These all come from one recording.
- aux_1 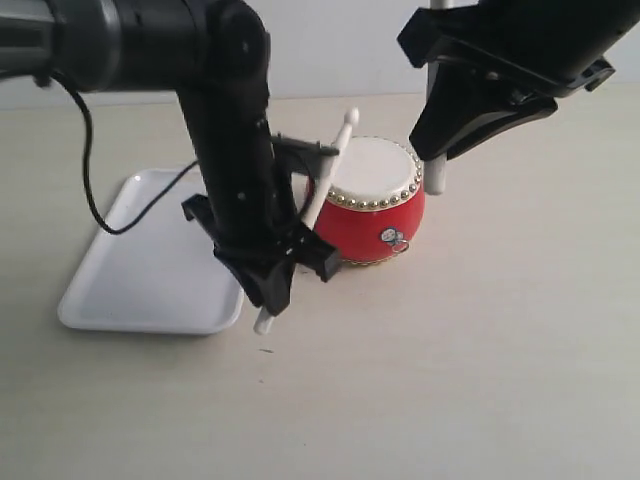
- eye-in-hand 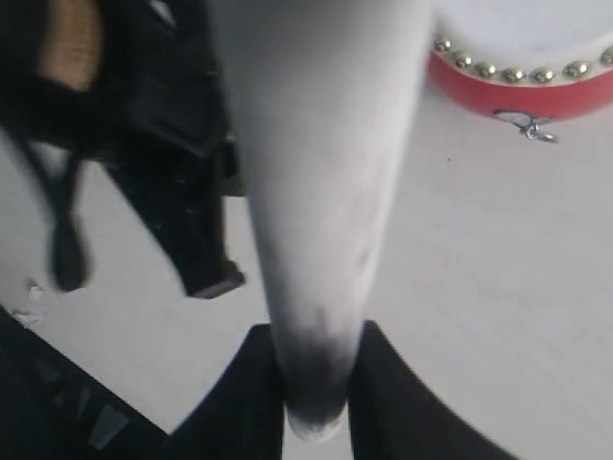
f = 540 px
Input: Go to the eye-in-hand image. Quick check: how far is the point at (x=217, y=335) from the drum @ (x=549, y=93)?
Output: 28.3 cm
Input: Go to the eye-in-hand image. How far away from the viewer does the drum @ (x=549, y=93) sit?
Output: 24.1 cm
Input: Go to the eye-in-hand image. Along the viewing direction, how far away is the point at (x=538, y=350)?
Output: 32.8 cm
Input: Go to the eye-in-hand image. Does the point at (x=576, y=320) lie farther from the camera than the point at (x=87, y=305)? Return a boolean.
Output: False
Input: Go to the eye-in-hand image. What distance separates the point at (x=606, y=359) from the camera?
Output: 31.5 cm
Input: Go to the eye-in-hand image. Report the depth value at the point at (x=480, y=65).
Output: 24.0 cm
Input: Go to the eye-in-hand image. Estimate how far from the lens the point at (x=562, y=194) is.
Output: 31.9 cm
